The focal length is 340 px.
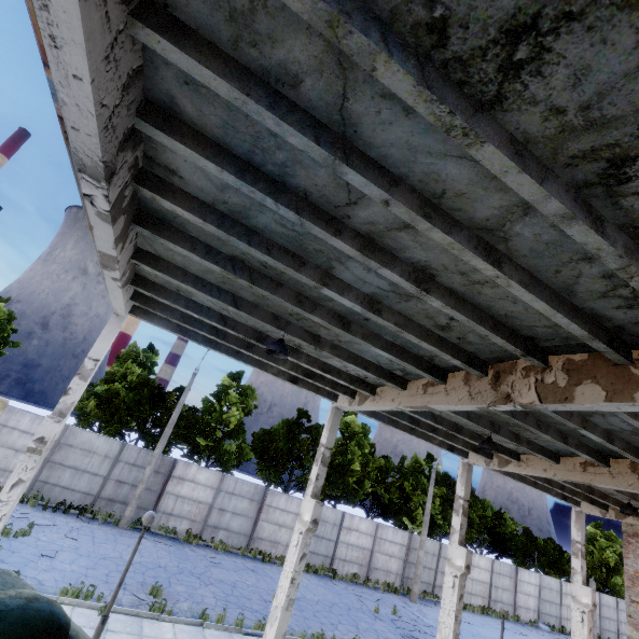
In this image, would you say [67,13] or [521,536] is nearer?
[67,13]

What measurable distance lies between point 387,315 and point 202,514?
799 inches

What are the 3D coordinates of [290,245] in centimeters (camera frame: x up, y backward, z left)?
(113, -518, 44)

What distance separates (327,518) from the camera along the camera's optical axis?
23827 millimetres

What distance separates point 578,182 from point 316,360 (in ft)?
22.6

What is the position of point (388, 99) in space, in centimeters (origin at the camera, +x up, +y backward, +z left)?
(178, -276, -56)

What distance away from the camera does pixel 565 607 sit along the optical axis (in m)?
31.9

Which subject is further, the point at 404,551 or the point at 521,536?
the point at 521,536

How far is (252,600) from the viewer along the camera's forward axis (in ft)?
49.0

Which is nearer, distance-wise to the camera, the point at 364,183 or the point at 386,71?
the point at 386,71

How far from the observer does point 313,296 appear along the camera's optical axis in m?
6.34

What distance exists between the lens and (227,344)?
9.11 m

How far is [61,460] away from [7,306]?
7361 cm

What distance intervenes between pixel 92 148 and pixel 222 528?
75.0ft

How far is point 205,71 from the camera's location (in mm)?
2742

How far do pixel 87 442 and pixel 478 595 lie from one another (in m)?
30.9

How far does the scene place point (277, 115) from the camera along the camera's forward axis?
2.93 m

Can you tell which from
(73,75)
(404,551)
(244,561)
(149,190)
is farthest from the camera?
(404,551)

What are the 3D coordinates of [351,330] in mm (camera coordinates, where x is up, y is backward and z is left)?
(-198, -6664, -621)

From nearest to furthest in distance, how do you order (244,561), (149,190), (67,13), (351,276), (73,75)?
(67,13) → (73,75) → (149,190) → (351,276) → (244,561)

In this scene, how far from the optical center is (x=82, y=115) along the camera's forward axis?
9.32 ft

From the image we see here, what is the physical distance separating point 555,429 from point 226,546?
19089 mm

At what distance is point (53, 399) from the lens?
68.0 meters
